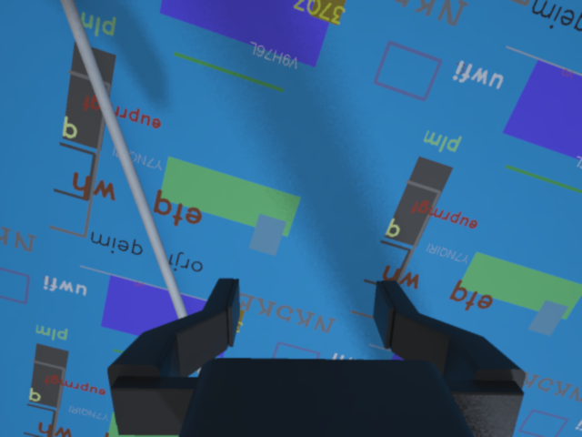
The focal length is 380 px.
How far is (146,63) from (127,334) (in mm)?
183

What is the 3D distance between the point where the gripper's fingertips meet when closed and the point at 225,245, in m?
0.088

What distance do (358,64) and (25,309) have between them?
0.274 metres

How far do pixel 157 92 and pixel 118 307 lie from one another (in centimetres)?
14.8

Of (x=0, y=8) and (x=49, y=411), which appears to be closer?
(x=0, y=8)

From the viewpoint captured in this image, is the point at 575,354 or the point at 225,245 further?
the point at 575,354

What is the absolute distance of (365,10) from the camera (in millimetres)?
204

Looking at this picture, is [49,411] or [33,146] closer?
[33,146]

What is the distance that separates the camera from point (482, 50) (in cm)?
21.1

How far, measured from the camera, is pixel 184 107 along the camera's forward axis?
0.219 meters

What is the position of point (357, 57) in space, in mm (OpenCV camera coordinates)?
(38, -90, 211)

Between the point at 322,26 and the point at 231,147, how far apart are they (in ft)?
0.276

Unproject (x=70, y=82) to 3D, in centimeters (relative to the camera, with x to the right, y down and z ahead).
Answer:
(-12.6, -7.8, 21.4)

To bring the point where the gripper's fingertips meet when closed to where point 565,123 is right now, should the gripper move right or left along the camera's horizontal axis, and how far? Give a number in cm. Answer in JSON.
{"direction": "right", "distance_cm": 15.5}

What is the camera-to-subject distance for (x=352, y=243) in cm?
24.7

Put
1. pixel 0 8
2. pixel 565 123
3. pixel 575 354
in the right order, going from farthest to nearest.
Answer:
pixel 575 354
pixel 565 123
pixel 0 8

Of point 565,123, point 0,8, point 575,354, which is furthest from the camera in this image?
point 575,354

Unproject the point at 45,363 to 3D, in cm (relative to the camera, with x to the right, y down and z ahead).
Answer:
(-18.0, 10.7, 27.6)

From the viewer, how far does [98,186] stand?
23.4 centimetres

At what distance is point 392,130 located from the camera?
0.736 feet

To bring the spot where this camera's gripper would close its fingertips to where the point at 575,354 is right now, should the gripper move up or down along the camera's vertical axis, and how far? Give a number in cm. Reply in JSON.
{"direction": "down", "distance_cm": 6.3}

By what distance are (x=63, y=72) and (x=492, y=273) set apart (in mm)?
295

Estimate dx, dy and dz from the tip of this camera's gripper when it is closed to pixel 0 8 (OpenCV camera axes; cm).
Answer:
(-16.4, -15.1, 2.4)

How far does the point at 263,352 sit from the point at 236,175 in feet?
0.434

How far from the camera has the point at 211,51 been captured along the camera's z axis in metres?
0.210

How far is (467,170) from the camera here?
0.232 meters

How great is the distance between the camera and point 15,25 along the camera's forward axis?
205 mm
